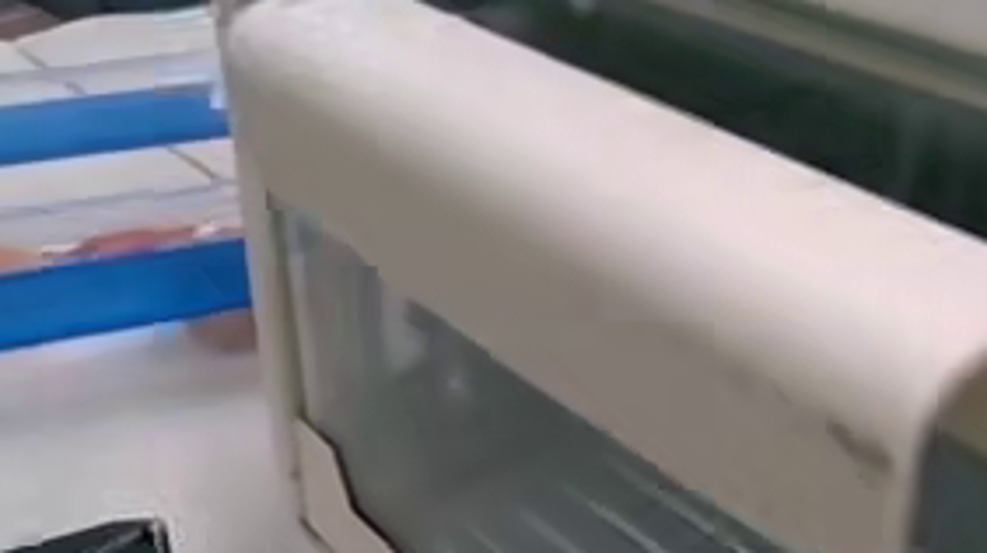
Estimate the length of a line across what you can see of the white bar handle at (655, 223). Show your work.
Real size ≈ 3.3 cm
Opposite edges: (576, 410), (699, 120)
Size in the image = √((699 - 576)² + (410 - 120)²) = 315 px
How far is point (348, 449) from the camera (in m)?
0.283
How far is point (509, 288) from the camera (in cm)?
15.5
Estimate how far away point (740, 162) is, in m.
0.136
